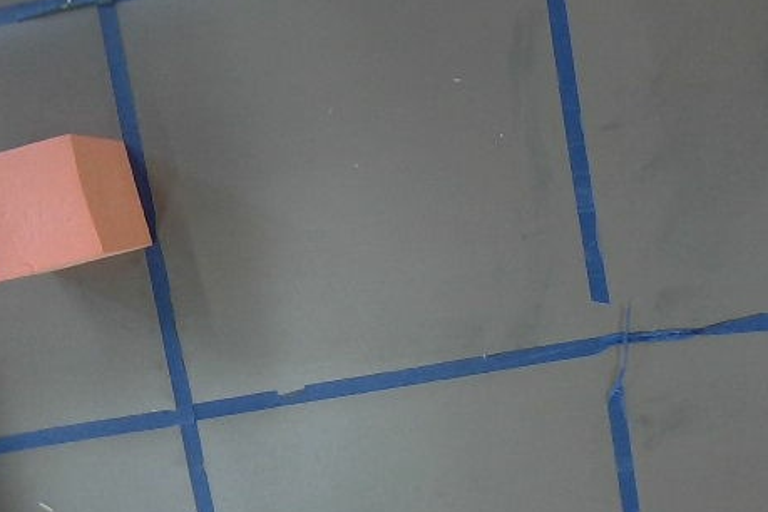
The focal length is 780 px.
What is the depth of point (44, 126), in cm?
42.7
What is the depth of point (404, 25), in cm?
41.7
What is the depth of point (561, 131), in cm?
42.1
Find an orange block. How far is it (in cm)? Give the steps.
Pixel: (54, 204)
Opposite edges: (36, 142), (70, 265)
Size in the image = sqrt((70 - 36)**2 + (265 - 142)**2) = 128 px
Actual size ~ 6.0 cm
Depth = focal length * actual size / size in the image = 780 * 6.0 / 128 = 36.6 cm
